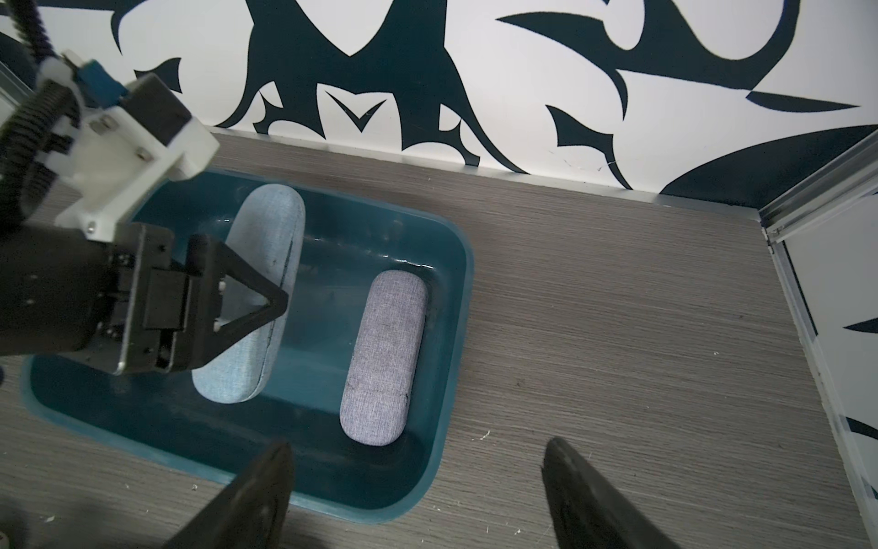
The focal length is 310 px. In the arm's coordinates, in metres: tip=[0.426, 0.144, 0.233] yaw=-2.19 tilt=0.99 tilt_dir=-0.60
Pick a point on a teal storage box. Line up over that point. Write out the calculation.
Teal storage box: pixel (144, 414)
Spot straight below the gripper: (429, 461)
Offset right in the image: about -0.263 m
Offset up in the image: about 0.031 m
Image right, in the arm's axes = (cos(yaw), sin(yaw)) = (cos(-2.19), sin(-2.19)) = (-0.580, -0.814)
Image up, in the arm's axes = (-sin(yaw), cos(yaw)) = (0.814, -0.580)
Move = offset right * image right + offset up * image up = -0.263 * (-0.580, -0.814) + 0.031 * (0.814, -0.580) = (0.178, 0.196) m
New position = tip + move = (0.426, 0.144) + (0.178, 0.196) = (0.604, 0.340) m
Distance to move = sqrt(0.178^2 + 0.196^2) = 0.265 m
Lined up already (within 0.02 m)? 0.265 >= 0.02, so no
